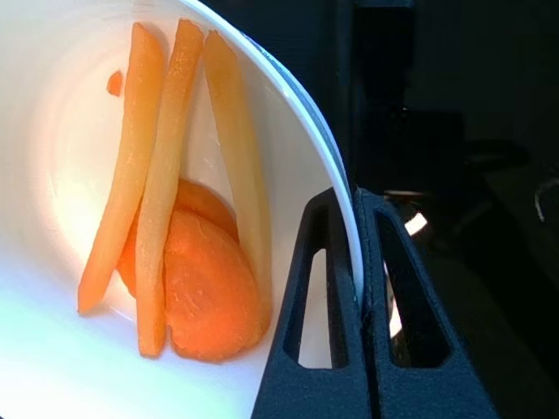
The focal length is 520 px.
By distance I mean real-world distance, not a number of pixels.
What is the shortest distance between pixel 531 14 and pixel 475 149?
1.82 inches

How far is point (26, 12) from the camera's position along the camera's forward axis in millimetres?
133

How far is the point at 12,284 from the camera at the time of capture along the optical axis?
161mm

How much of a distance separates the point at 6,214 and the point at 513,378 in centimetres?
19.3

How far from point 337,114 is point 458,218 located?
0.059 meters

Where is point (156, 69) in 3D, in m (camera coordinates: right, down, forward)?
(-0.034, -0.039, 0.148)

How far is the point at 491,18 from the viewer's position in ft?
0.547

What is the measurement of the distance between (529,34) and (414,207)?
0.069 metres

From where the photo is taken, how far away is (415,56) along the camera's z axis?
175mm

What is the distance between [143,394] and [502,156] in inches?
5.56

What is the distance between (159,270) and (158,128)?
41 mm

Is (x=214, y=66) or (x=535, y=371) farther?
(x=535, y=371)

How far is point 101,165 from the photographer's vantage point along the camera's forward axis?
6.77 inches

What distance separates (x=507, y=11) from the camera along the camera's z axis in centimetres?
16.5

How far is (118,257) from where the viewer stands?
15.9 centimetres

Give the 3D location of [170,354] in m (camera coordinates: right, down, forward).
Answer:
(-0.033, 0.045, 0.163)

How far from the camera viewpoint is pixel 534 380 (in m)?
0.201

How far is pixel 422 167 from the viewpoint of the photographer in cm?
18.6

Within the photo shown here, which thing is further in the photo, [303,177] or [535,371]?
[535,371]

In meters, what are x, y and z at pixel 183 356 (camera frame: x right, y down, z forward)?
(-0.029, 0.045, 0.162)
